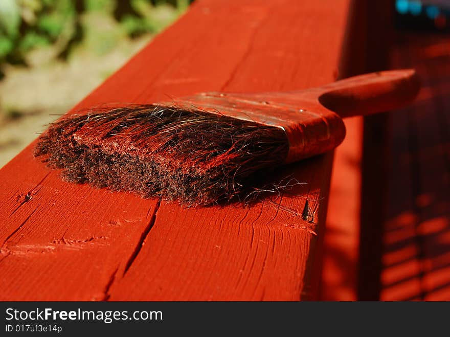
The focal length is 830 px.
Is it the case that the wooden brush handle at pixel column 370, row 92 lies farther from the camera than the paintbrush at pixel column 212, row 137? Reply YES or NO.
YES
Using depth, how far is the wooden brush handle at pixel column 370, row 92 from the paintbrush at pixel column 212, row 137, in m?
0.138 metres
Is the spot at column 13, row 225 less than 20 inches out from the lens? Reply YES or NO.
YES
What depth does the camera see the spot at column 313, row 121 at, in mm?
421 millimetres
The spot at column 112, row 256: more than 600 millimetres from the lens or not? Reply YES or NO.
NO
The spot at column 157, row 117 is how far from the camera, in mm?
416 millimetres
